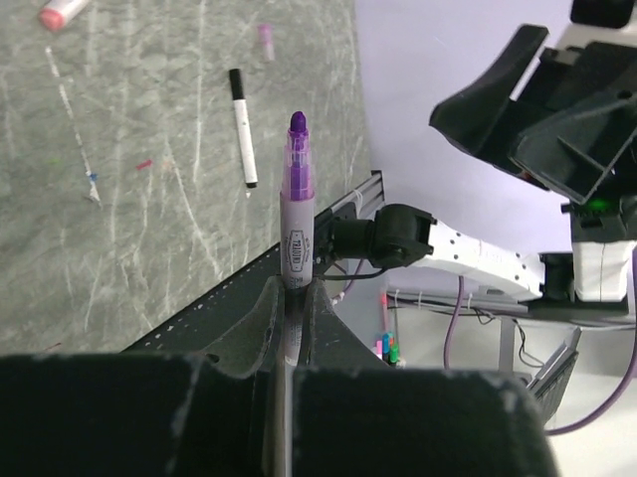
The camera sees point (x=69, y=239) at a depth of 25.7 cm.
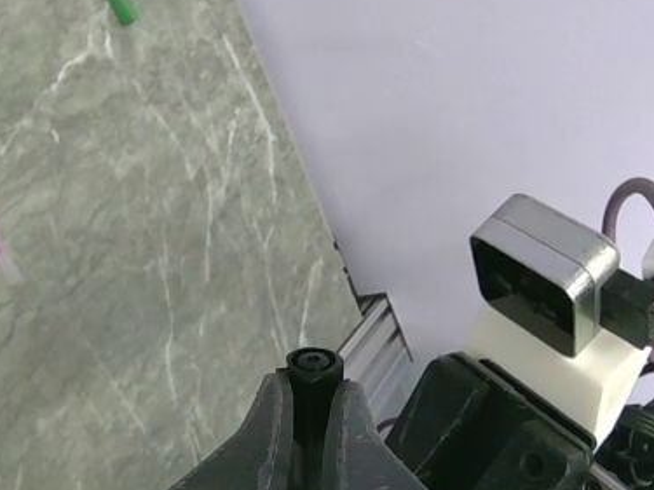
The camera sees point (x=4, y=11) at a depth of 44.3 cm.
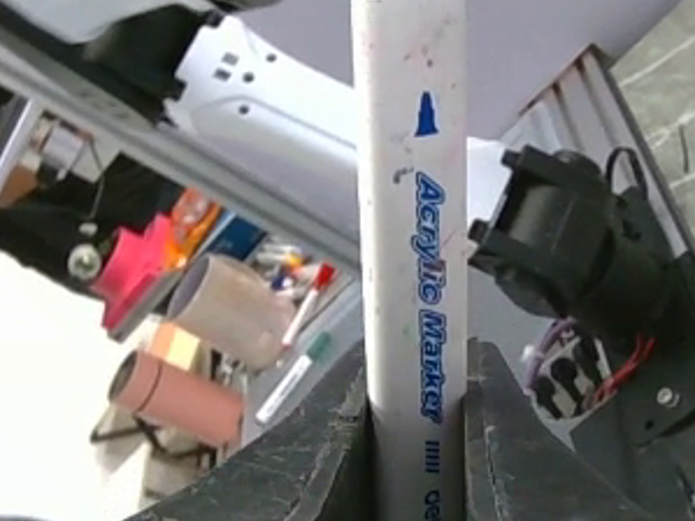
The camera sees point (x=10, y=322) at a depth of 291.5 cm.
